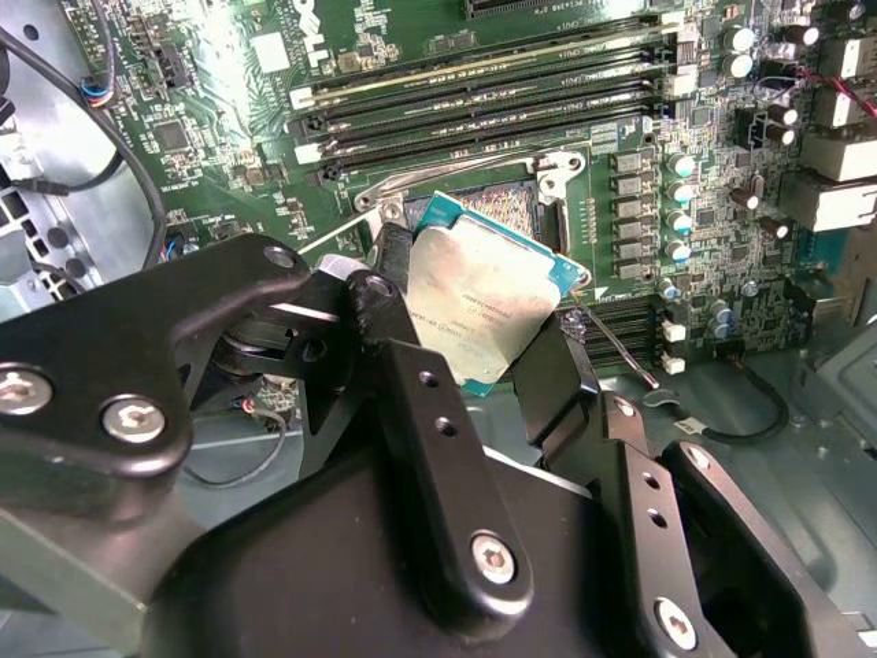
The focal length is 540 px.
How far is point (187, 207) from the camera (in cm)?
24.6
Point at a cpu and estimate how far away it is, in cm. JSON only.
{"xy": [484, 295], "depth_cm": 14.0}
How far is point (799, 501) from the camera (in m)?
0.213
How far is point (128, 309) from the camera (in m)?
0.077
